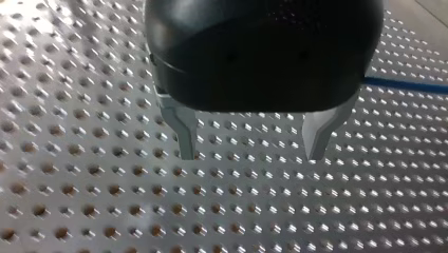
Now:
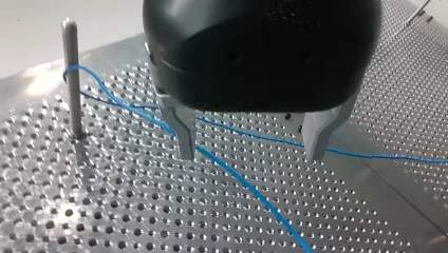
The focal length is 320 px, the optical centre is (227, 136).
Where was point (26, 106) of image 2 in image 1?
out of view
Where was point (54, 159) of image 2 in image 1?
out of view
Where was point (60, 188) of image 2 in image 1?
out of view
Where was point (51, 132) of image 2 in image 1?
out of view
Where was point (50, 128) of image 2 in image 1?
out of view
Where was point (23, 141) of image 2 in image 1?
out of view
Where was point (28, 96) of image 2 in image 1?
out of view
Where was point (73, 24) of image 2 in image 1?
out of view
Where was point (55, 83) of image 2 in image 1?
out of view
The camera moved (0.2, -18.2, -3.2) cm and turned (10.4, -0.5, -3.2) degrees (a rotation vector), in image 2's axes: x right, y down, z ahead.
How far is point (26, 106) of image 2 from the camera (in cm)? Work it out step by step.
In image 1: out of view, so can't triangulate
Depth by eye: about 38.3 cm
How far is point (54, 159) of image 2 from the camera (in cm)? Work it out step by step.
In image 1: out of view, so can't triangulate
Depth by eye: about 35.9 cm
